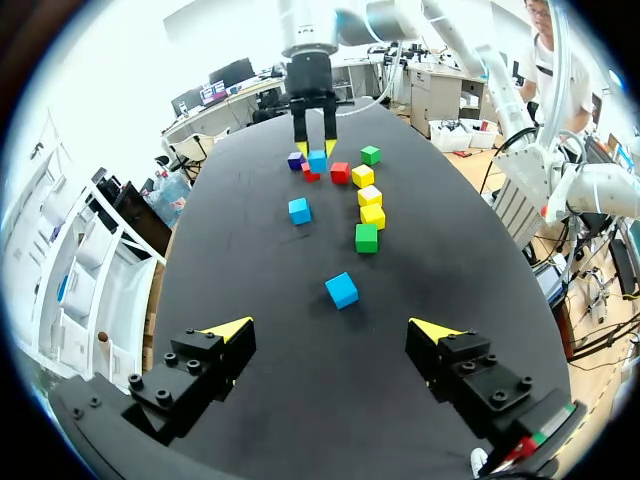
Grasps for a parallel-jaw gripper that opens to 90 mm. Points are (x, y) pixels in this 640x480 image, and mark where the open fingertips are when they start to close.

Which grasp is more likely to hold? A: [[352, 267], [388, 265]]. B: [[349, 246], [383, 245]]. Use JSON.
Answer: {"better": "B", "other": "misses"}

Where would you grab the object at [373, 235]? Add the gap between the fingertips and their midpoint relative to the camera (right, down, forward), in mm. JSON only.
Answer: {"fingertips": [[350, 242], [383, 242]], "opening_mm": 49, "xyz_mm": [55, -4, 307]}

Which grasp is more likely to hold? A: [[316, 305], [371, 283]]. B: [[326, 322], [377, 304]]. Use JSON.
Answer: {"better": "A", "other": "slips"}

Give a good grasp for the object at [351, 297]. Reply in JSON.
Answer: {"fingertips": [[325, 303], [360, 285]]}

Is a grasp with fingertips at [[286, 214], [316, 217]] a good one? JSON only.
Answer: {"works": true}

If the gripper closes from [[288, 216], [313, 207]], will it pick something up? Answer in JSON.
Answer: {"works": true}

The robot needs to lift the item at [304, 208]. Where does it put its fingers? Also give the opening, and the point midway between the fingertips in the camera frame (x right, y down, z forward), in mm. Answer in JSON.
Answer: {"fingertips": [[287, 218], [315, 210]], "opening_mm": 51, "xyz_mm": [-49, -53, 363]}

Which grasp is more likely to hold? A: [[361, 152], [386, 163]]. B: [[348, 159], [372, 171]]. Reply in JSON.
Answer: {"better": "A", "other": "misses"}

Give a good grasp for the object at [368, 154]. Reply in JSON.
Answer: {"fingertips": [[357, 158], [383, 160]]}

